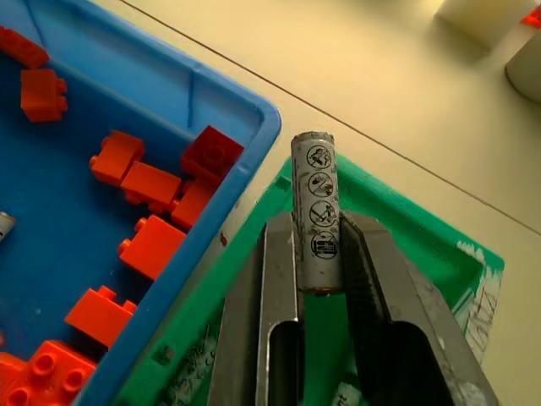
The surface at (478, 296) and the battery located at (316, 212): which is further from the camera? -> The surface at (478, 296)
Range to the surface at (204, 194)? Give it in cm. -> Roughly 19.5 centimeters
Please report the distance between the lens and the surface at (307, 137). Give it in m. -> Roughly 0.106 meters
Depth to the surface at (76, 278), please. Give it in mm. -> Roughly 178 millimeters
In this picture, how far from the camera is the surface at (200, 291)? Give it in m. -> Roughly 0.135 meters
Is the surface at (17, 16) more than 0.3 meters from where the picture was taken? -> No
